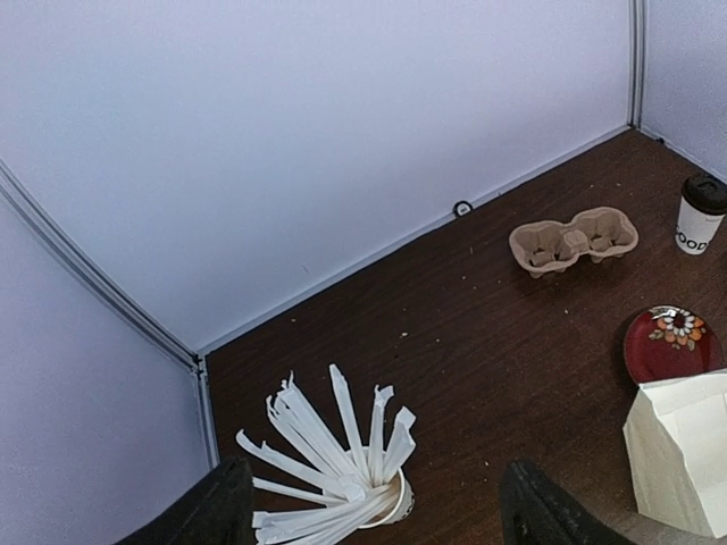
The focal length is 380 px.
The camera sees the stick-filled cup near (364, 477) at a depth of 0.369 m.
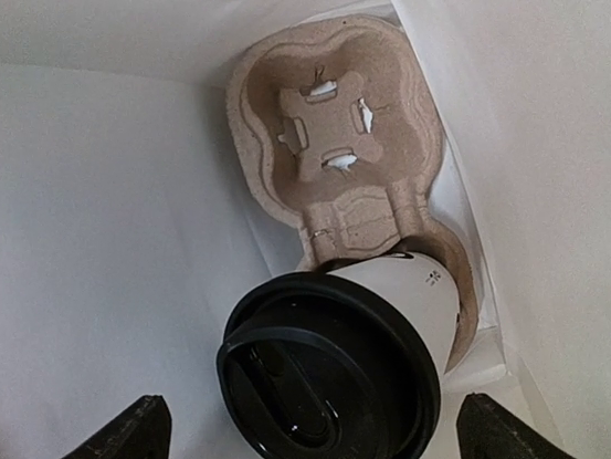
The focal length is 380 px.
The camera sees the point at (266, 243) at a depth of 0.254 m.
